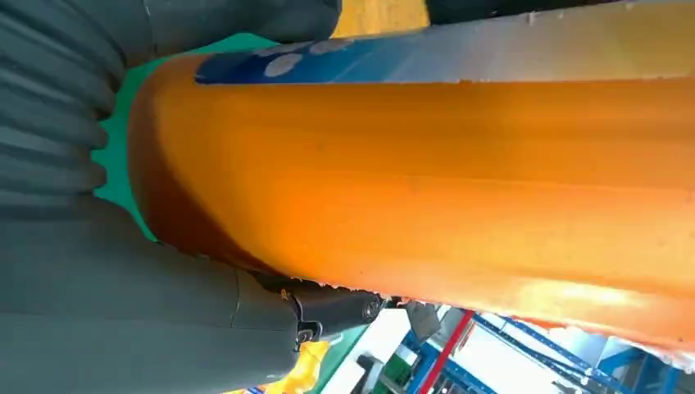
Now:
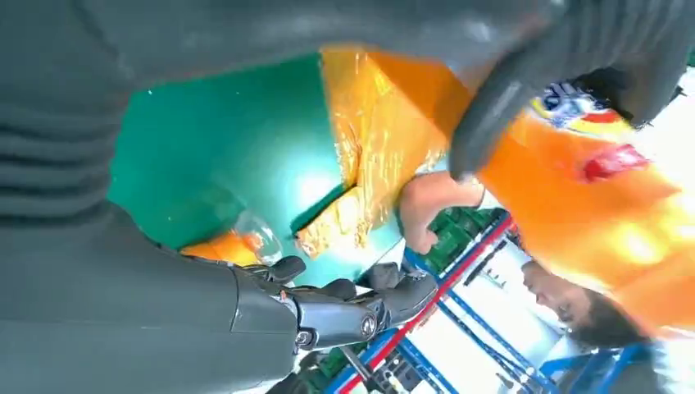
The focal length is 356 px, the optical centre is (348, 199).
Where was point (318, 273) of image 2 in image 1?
hidden
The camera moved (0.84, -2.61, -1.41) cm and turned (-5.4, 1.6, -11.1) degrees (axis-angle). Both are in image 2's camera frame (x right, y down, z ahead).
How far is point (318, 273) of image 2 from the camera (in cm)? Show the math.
Same point in image 1: hidden, so can't triangulate
Depth ~ 66.6 cm
